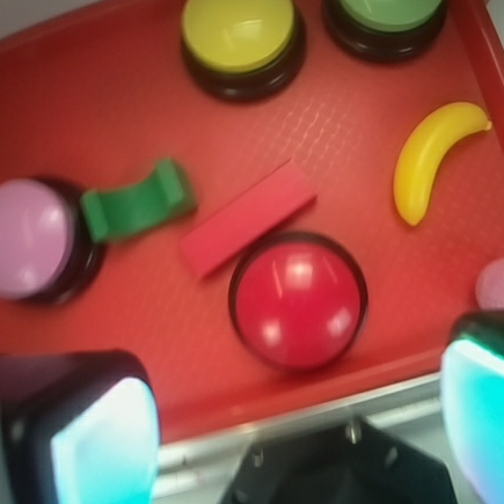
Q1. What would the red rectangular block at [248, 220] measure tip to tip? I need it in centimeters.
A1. 9.6 centimeters

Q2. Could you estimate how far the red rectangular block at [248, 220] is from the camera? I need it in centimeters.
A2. 24.8 centimeters

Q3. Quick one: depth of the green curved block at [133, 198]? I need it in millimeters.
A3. 250 millimeters

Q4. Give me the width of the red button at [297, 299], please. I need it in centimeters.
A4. 8.4 centimeters

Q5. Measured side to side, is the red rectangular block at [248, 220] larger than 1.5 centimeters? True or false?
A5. True

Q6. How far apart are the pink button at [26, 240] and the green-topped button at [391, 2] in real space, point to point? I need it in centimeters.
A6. 27.8 centimeters

